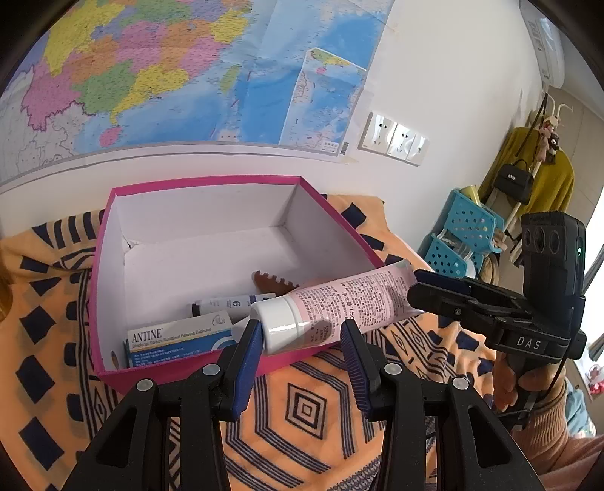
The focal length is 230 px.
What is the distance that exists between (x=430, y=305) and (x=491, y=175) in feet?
3.938

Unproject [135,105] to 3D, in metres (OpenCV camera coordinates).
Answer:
(-0.222, -0.212, 0.191)

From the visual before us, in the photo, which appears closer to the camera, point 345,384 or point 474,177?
point 345,384

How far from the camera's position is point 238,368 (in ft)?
0.255

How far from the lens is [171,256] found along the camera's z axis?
29.6 centimetres

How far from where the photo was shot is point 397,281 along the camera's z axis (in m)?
0.169

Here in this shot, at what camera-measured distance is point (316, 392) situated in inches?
8.98

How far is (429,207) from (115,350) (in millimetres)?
904

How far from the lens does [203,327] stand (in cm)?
19.8

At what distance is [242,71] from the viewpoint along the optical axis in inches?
9.18

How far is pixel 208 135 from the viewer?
28.3 centimetres

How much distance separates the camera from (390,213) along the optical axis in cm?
64.1

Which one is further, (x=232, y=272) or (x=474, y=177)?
(x=474, y=177)

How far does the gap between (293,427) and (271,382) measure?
5.5 centimetres

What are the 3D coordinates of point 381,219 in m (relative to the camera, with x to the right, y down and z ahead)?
(0.192, -0.112, 0.540)

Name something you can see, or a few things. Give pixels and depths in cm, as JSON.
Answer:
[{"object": "pink tube", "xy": [340, 302], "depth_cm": 14.4}, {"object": "marker", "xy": [230, 302], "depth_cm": 25.0}, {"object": "medicine carton", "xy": [177, 336], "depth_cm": 18.2}, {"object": "brown comb", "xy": [270, 281], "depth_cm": 31.3}, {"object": "pink box", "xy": [204, 180], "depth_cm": 28.0}]

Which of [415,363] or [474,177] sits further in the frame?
[474,177]

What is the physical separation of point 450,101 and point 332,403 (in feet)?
2.407
